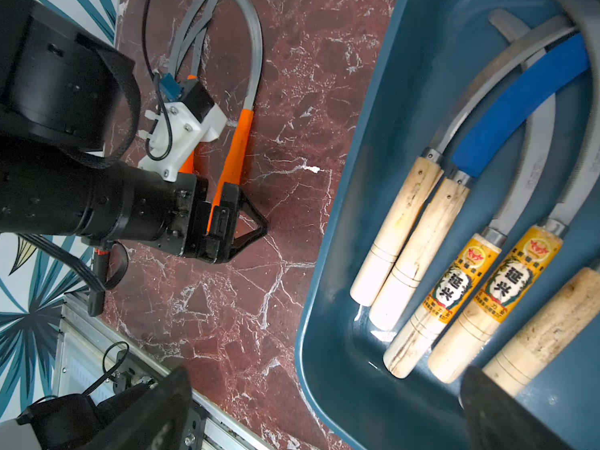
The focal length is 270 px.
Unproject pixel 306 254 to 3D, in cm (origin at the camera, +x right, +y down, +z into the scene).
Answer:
(0.8, 3.0, 29.4)

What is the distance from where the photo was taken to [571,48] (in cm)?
16.7

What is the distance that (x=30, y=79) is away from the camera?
14.6cm

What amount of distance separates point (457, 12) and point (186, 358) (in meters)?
0.48

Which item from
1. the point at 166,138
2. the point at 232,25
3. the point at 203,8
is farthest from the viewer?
the point at 203,8

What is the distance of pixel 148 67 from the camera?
432 mm

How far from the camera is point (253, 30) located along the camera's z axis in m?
0.32

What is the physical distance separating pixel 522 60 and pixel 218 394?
0.45 metres

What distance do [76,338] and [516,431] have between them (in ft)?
2.28

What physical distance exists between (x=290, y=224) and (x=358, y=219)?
4.00 inches

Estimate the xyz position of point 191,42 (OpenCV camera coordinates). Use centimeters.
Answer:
(-14.5, -23.1, 38.4)

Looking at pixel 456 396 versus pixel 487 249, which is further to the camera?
pixel 456 396

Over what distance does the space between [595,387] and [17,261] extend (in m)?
0.77

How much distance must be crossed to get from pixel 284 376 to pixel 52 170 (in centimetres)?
26.8

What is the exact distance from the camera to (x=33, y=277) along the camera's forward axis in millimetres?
536

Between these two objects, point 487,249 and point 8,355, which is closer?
point 487,249

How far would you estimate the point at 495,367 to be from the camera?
0.605 feet

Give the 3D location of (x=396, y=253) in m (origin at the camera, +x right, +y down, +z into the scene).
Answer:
(0.082, 0.023, 0.224)

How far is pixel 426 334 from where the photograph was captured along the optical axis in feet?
0.68

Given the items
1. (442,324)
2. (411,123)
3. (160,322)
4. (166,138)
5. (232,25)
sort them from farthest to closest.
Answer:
(160,322), (232,25), (166,138), (411,123), (442,324)

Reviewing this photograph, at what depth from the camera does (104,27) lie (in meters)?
0.54

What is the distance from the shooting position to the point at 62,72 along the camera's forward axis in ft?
0.49
